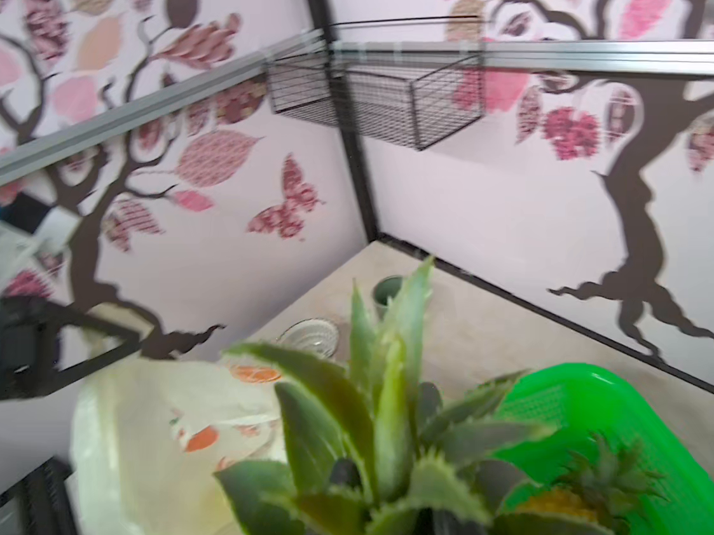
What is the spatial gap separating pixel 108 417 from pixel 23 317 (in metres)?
0.110

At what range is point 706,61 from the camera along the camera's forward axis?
0.395 meters

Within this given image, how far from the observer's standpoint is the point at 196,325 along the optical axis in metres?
0.877

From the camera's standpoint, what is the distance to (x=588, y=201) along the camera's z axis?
2.002ft

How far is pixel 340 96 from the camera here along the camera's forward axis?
2.839 feet

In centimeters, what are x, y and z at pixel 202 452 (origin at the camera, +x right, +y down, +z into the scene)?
(-14.8, 16.6, 44.0)

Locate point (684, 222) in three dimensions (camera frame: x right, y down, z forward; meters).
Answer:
(0.429, -0.055, 0.524)

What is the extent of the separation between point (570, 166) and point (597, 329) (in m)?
0.281

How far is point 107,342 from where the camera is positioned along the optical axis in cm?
39.0

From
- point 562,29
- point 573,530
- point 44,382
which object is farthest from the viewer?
point 562,29

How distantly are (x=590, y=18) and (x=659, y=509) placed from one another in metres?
0.527

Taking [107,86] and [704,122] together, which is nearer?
[704,122]

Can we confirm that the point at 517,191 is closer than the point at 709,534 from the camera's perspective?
No

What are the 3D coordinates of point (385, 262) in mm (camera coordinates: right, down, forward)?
(68, -15, 964)

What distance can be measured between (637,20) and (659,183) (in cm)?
19.5

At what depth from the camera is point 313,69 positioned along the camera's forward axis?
2.662 feet

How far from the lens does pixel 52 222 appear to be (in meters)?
0.354

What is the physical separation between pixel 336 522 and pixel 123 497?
0.380 meters

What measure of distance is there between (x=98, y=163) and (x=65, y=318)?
418 mm

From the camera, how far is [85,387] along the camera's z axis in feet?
1.259

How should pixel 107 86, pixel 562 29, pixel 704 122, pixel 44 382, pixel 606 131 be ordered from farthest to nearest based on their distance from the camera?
pixel 107 86 > pixel 606 131 > pixel 562 29 > pixel 704 122 > pixel 44 382

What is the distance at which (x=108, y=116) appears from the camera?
643 millimetres

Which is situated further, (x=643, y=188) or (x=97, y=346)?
(x=643, y=188)
